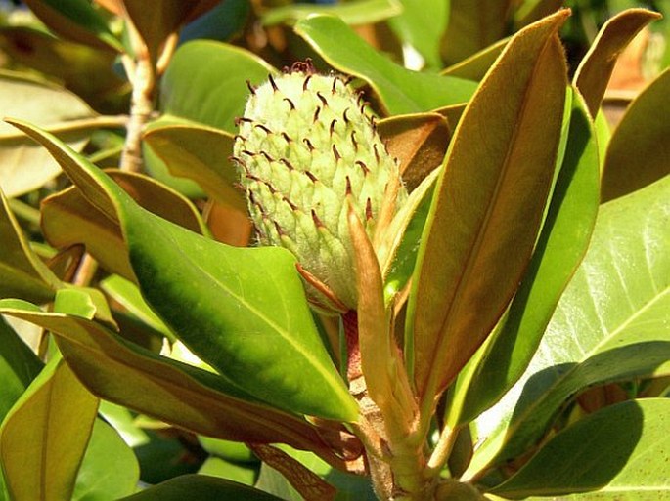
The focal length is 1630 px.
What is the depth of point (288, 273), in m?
0.515
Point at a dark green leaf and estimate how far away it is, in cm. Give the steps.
Location: (381, 68)
Opposite edges: (295, 25), (462, 102)
Apparent span = sqrt((462 - 295)^2 + (102 - 25)^2) = 184 px
Actual span: about 7.6 cm
Depth = focal length * actual span / apparent span = 1630 * 7.6 / 184 = 67.3 cm
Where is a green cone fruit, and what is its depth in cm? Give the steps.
Location: (315, 176)
Opposite edges: (293, 66), (340, 311)
Apparent span = sqrt((340 - 293)^2 + (311 - 66)^2) = 249 px
Actual span: about 8.2 cm
Depth = focal length * actual span / apparent span = 1630 * 8.2 / 249 = 53.7 cm
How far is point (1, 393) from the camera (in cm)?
61.4
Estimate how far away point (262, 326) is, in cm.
49.7
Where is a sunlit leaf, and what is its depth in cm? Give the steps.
Location: (488, 207)
Opposite edges: (424, 403), (561, 11)
Apparent span = sqrt((561 - 424)^2 + (403 - 11)^2) = 415 px
Actual span: about 13.2 cm
Depth = focal length * actual span / apparent span = 1630 * 13.2 / 415 = 51.8 cm
